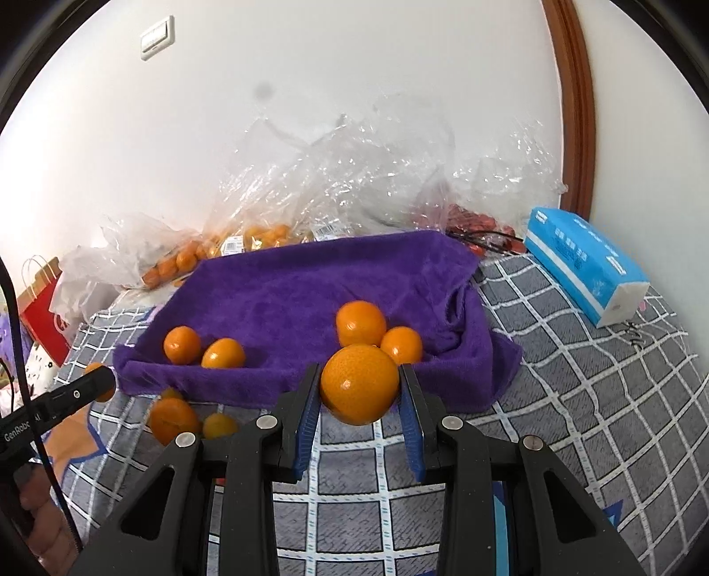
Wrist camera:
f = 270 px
(1) Depth estimate for the point at [312, 103], please. (in cm) No need to be exact. Answer in a sentence.
Solution: Looking through the camera, the point at [312, 103] is about 36 cm away.
(2) Which sits in front relative to the camera, the point at [190, 115] or the point at [447, 375]? Answer in a sentence.
Solution: Of the point at [447, 375] and the point at [190, 115], the one nearer the lens is the point at [447, 375].
(3) What is the depth value of the point at [169, 112]? (in cm) No need to be exact. Answer in a sentence.
Solution: The estimated depth of the point at [169, 112] from the camera is 33 cm.
(4) how far away is the point at [362, 170] from the point at [190, 115]
(in cm) No need to be exact. Answer in a sentence.
Solution: In the real scene, the point at [190, 115] and the point at [362, 170] are separated by 37 cm, point to point.
(5) the camera and the point at [297, 281] more than 20 cm apart?
Solution: yep
(6) Not the pixel distance, the real one: how far is the point at [169, 112] from the point at [312, 103]? (in cm) No need to be exact. Answer in a sentence.
Solution: The estimated distance from the point at [312, 103] to the point at [169, 112] is 29 cm.
